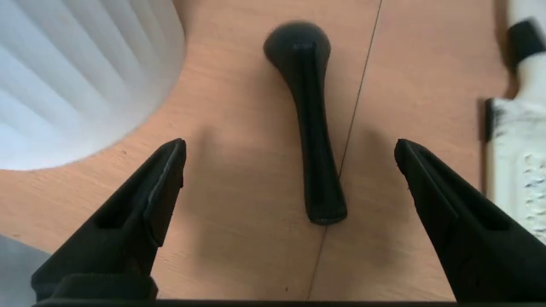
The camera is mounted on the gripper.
(1) Depth to point x=393, y=84, please.
Solution: 21.5 cm
(2) Depth to the black spoon near x=311, y=128, please.
Solution: 17.3 cm
(3) Depth to point x=252, y=89, please.
Solution: 20.7 cm
(4) Depth to point x=137, y=29, please.
Solution: 15.7 cm
(5) Depth to point x=368, y=176, please.
Solution: 18.1 cm
(6) Depth to point x=252, y=211, please.
Solution: 16.8 cm
(7) Taking depth into account, what's the distance between the black spoon near x=311, y=128 and point x=393, y=84?
Solution: 8.9 cm
